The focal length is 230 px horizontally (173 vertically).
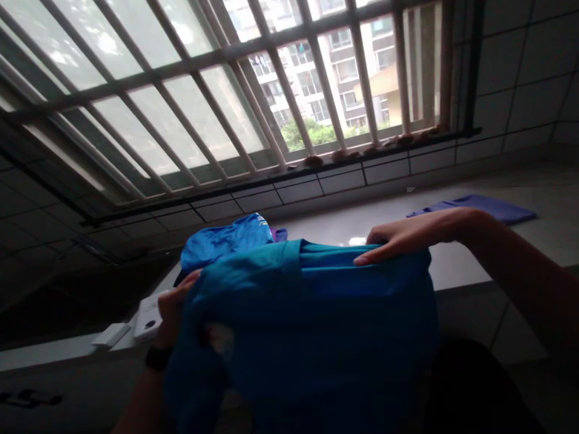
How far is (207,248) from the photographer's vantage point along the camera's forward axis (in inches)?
22.07

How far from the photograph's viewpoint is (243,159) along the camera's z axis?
0.78 m

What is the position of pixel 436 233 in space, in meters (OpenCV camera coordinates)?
(0.140, 0.019, 0.205)

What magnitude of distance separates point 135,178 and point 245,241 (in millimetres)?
524

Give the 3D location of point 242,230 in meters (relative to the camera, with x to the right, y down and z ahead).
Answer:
(-0.117, 0.046, 0.609)

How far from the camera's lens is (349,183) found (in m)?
0.79

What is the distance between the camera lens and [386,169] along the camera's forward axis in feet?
2.48

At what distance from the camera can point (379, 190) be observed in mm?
786

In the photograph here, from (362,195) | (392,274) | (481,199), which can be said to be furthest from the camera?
(362,195)

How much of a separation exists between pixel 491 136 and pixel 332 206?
1.808ft

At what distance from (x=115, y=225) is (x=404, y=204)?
99.1 centimetres

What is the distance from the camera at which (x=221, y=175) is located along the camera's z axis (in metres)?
0.82

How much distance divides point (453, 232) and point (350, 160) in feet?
1.97

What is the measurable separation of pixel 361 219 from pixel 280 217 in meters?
0.28

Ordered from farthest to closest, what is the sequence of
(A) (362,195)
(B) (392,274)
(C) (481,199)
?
1. (A) (362,195)
2. (C) (481,199)
3. (B) (392,274)

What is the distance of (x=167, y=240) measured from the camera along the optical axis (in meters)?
0.96

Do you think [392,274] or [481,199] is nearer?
[392,274]

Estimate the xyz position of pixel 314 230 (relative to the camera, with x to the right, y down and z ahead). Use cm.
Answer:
(7.5, 5.4, 70.3)

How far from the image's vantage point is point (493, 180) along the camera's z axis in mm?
666

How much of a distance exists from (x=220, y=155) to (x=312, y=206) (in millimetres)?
362

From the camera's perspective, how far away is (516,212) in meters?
0.46
